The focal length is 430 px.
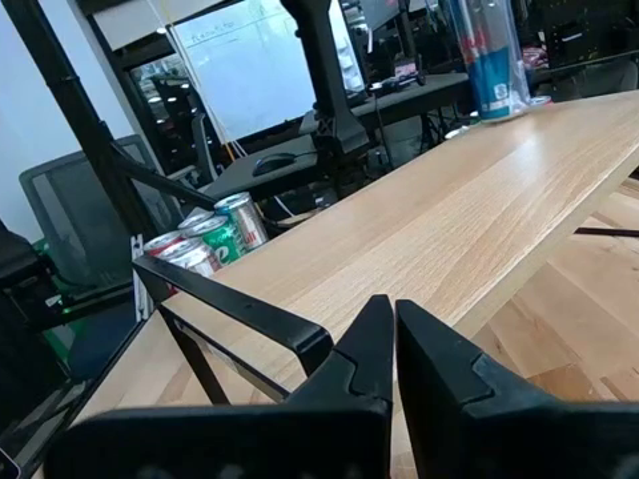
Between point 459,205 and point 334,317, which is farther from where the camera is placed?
point 459,205

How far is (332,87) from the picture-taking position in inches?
26.46

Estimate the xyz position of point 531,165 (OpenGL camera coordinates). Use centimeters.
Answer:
(14.5, 5.0, -28.0)

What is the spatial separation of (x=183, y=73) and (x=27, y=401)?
8.059 ft

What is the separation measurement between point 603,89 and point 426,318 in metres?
3.370

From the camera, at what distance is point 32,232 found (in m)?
2.536

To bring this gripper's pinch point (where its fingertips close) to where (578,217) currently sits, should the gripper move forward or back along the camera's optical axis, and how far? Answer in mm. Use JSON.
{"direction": "forward", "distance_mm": 96}

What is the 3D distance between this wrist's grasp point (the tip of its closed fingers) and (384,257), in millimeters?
127

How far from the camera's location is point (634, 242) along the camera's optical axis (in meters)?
0.405

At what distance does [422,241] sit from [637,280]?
0.847 ft

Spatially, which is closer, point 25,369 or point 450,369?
point 450,369

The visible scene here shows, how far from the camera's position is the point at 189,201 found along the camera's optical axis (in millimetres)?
748

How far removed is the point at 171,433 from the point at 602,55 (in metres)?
2.799

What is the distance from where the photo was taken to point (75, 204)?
193.4cm

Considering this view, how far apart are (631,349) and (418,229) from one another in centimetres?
19.2

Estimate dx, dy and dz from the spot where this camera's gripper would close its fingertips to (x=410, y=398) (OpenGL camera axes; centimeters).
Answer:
(-0.3, -1.3, 2.4)

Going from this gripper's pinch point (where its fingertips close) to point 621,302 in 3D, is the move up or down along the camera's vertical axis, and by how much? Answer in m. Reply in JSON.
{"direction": "down", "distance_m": 0.035}

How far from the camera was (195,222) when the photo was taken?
613mm

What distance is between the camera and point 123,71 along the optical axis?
3538 millimetres

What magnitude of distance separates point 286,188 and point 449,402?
3.758 ft

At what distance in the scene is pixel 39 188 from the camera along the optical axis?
1.874m

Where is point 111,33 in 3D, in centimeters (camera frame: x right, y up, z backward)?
(-162.3, 161.5, -352.0)

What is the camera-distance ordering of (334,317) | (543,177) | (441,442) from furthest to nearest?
1. (543,177)
2. (334,317)
3. (441,442)

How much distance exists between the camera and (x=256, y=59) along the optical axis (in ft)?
10.988

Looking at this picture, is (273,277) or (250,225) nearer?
(273,277)

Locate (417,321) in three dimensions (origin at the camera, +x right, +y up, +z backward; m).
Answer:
(0.020, -0.017, -0.086)

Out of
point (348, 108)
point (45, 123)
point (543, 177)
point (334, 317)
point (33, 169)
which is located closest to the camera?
point (334, 317)
